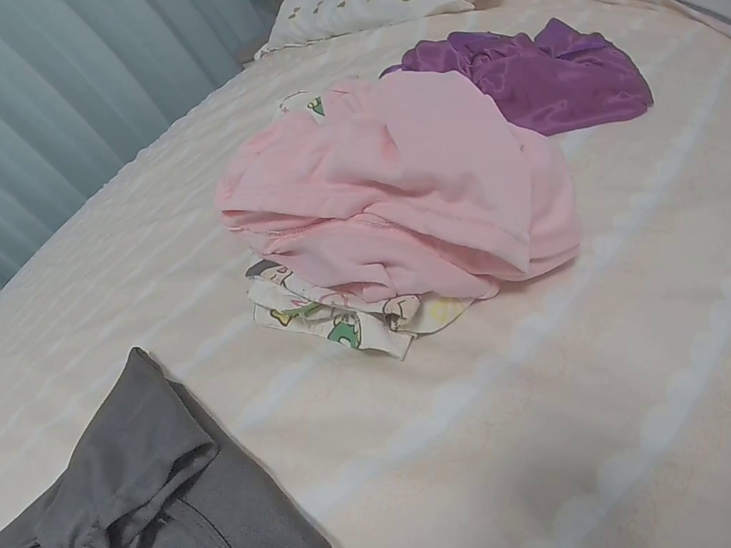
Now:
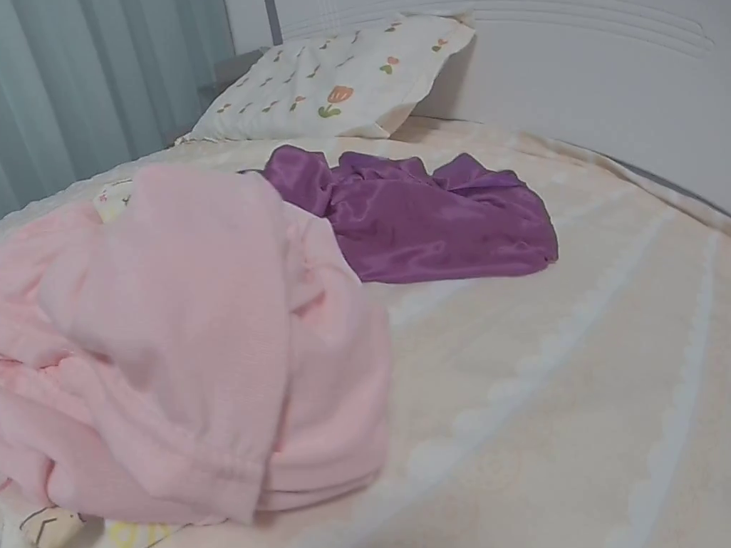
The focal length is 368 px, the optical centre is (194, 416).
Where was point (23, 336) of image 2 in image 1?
[330, 198]
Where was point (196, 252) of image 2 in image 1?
[460, 122]
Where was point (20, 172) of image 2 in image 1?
[111, 128]
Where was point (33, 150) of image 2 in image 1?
[118, 106]
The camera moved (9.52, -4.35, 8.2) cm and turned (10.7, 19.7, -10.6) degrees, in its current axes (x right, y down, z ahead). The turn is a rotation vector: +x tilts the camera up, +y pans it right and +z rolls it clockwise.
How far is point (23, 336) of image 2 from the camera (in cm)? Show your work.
In image 1: (330, 198)
Lens distortion: too large to triangulate
Depth by eye ≈ 14.0 cm
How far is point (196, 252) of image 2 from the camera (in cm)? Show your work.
In image 1: (460, 122)
Lens distortion: too large to triangulate
Depth by eye ≈ 10.1 cm
